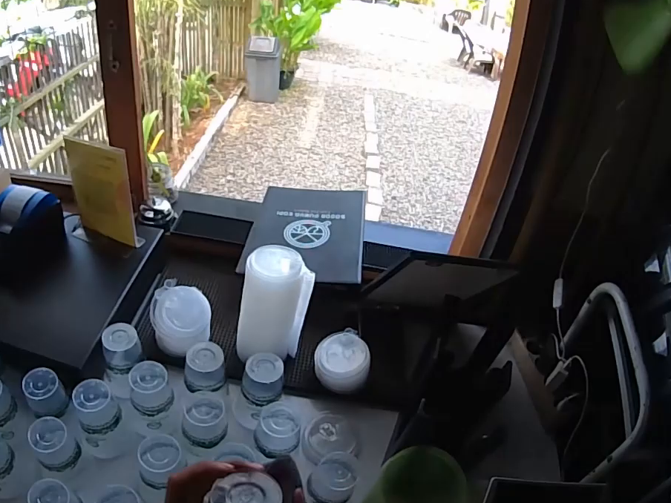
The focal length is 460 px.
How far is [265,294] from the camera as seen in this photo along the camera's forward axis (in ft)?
2.280

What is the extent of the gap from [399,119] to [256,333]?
14.258ft

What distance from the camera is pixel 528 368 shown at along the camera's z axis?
856mm

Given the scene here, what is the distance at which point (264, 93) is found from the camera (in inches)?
179.74

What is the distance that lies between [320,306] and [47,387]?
0.508 metres

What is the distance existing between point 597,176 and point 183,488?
789 mm

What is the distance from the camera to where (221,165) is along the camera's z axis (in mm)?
3432

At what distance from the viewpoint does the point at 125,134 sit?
0.862 metres

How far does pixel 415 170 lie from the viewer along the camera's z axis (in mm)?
3914

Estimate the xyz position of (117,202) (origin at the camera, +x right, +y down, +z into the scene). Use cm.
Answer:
(-39.4, -9.1, 76.2)

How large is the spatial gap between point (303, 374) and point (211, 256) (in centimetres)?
33.5

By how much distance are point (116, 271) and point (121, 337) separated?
24.1 cm

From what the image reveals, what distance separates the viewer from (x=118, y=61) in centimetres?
75.8

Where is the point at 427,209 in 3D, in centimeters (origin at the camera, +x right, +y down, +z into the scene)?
(72.4, -31.6, 349.3)

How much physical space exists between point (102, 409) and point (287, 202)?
65.1 centimetres

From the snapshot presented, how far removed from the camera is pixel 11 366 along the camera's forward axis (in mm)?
643

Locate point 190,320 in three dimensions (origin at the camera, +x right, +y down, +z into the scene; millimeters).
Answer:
(-234, 114, 715)

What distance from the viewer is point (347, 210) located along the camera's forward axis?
1037mm
